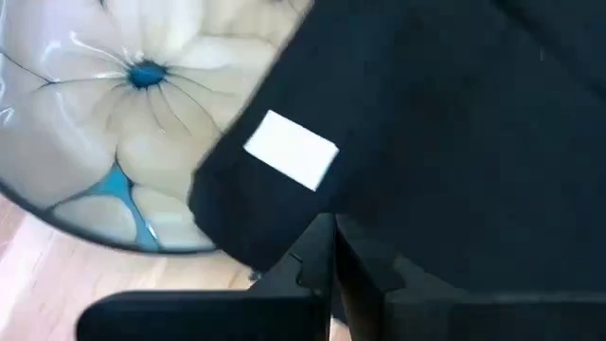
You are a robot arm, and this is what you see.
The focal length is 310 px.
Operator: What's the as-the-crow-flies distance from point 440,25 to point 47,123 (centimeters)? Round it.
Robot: It comes to 22 centimeters.
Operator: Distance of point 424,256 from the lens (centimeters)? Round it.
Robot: Around 19 centimeters.
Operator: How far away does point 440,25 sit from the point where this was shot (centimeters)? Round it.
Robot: About 19 centimeters.
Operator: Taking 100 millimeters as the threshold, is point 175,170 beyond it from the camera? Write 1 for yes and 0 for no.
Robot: 1
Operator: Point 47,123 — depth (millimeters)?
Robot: Roughly 147 millimeters.
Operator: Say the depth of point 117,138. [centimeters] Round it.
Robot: The depth is 16 centimeters.
